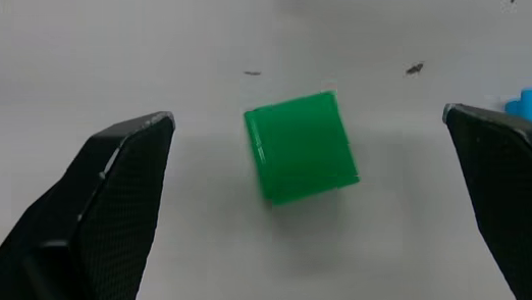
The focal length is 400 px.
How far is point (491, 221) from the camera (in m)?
0.082
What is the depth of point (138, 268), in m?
0.077
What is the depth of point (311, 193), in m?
0.113
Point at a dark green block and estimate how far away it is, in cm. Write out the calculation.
Position in the image: (298, 138)
Endpoints: (286, 101), (313, 193)
Apparent size = sqrt((313 - 286)^2 + (193 - 101)^2) = 96 px
Physical size ≈ 2.9 cm
Distance = focal length * physical size / apparent size = 400 * 2.9 / 96 = 12.1 cm
